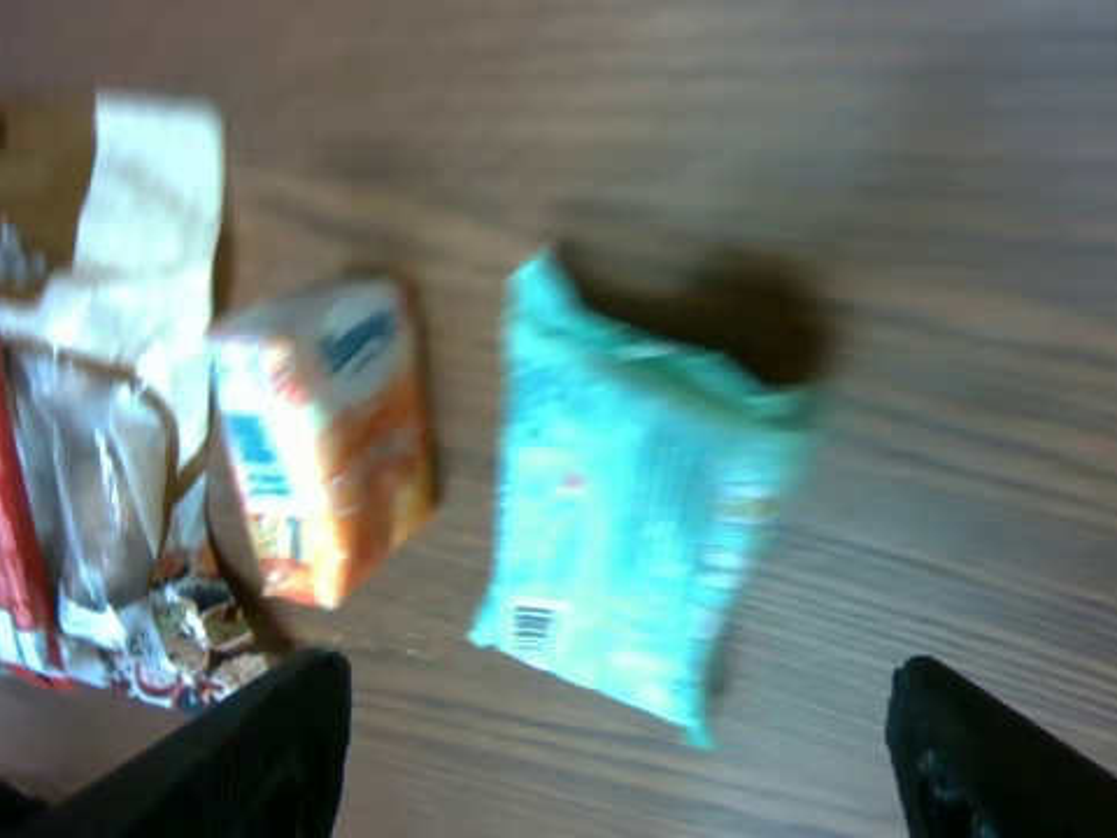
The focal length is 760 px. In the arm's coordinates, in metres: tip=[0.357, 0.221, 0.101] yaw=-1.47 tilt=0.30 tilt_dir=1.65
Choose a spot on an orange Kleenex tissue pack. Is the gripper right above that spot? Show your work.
Orange Kleenex tissue pack: pixel (322, 417)
Spot straight below the gripper: (732, 442)
Offset right in the picture ~ -0.094 m
Offset up in the picture ~ -0.002 m
Picture right, in the arm's axes = (cos(yaw), sin(yaw)) = (cos(-1.47), sin(-1.47)) = (0.101, -0.995)
Picture up, in the arm's axes = (-sin(yaw), cos(yaw)) = (0.995, 0.101)
Move = offset right * picture right + offset up * picture up = -0.094 * (0.101, -0.995) + (-0.002) * (0.995, 0.101) = (-0.011, 0.093) m
New position = tip + move = (0.357, 0.221) + (-0.011, 0.093) = (0.346, 0.314) m
Distance to move = sqrt((-0.011)**2 + 0.093**2) = 0.094 m
Lined up (within 0.02 m)? 0.094 >= 0.02, so no
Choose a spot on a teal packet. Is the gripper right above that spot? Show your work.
Teal packet: pixel (655, 443)
Spot straight below the gripper: (732, 442)
Offset right in the picture ~ -0.017 m
Offset up in the picture ~ -0.003 m
Picture right, in the arm's axes = (cos(yaw), sin(yaw)) = (cos(-1.47), sin(-1.47)) = (0.101, -0.995)
Picture up, in the arm's axes = (-sin(yaw), cos(yaw)) = (0.995, 0.101)
Move = offset right * picture right + offset up * picture up = -0.017 * (0.101, -0.995) + (-0.003) * (0.995, 0.101) = (-0.005, 0.017) m
New position = tip + move = (0.357, 0.221) + (-0.005, 0.017) = (0.352, 0.238) m
Distance to move = sqrt((-0.005)**2 + 0.017**2) = 0.018 m
Lined up (within 0.02 m)? 0.018 < 0.02, so yes
